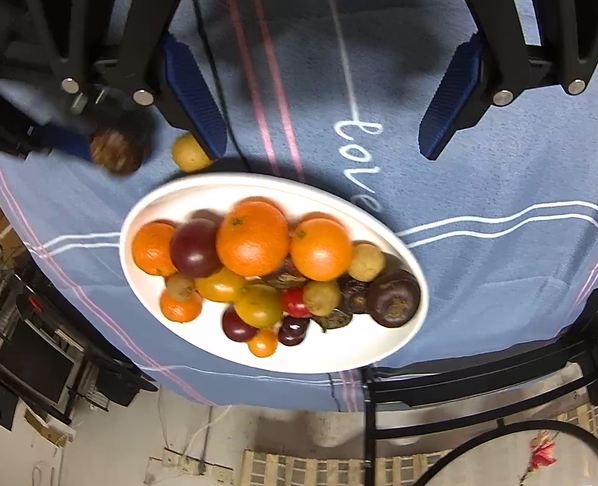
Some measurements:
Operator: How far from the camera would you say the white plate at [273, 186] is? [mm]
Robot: 137 mm.
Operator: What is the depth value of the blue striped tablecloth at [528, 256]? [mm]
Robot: 189 mm.
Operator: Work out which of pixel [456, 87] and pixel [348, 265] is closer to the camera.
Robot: Pixel [456, 87].
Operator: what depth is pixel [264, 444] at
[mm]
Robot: 871 mm.
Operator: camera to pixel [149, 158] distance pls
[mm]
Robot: 173 mm.
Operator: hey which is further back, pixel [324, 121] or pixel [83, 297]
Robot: Pixel [83, 297].
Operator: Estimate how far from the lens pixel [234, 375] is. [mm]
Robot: 441 mm.
